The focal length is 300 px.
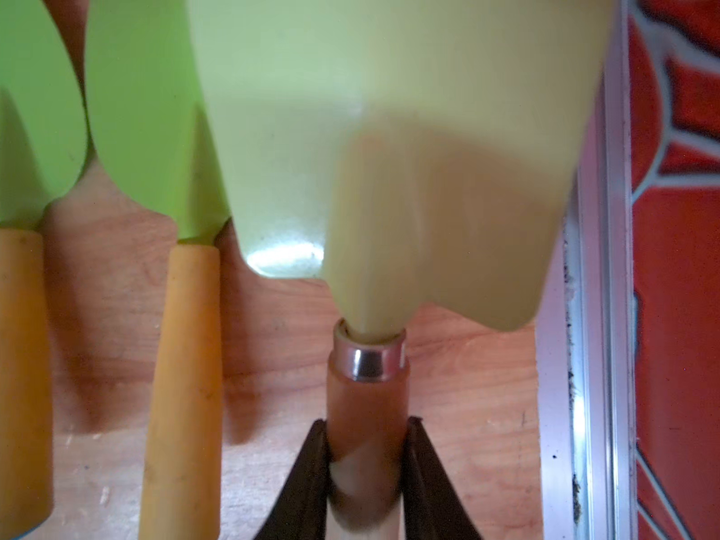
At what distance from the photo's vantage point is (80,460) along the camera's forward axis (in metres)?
0.138

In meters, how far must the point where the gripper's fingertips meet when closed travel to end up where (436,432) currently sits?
0.055

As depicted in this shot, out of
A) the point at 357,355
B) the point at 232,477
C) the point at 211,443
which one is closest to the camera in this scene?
the point at 357,355

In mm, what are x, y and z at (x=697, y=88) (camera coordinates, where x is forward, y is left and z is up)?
(131, -152, 76)

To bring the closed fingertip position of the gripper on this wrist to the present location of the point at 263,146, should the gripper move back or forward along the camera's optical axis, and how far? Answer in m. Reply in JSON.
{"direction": "back", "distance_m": 0.036}

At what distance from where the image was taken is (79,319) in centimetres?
13.0

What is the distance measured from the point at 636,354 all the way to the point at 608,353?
0.023 metres

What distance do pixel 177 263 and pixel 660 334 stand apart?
0.796 ft

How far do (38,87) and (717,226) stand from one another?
288 mm

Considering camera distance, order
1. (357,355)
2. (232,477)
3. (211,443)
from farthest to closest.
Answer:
(232,477)
(211,443)
(357,355)

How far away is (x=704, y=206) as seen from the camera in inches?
5.40

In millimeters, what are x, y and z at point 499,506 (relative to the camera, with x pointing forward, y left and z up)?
(141, -65, -102)

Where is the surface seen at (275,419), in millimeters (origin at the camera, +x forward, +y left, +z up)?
(135, 37, -61)

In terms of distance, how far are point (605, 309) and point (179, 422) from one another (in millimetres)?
214

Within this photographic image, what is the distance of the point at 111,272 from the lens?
0.419ft

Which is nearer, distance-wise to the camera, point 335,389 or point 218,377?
point 335,389

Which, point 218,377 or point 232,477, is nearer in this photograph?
point 218,377

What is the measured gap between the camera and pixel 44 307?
0.120 m

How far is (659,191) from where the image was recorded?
15.4 cm

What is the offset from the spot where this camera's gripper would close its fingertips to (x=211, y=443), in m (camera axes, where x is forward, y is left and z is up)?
(0.016, 0.056, -0.010)

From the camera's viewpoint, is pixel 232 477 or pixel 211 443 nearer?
pixel 211 443

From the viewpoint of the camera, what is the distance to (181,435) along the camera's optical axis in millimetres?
106

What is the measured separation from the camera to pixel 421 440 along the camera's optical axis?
82 millimetres

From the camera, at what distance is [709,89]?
127mm

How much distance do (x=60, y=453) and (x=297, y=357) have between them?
0.372 ft

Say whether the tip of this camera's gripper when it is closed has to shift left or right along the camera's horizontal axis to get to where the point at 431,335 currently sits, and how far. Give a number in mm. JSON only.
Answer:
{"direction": "right", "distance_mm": 28}

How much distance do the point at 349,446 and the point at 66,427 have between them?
142 millimetres
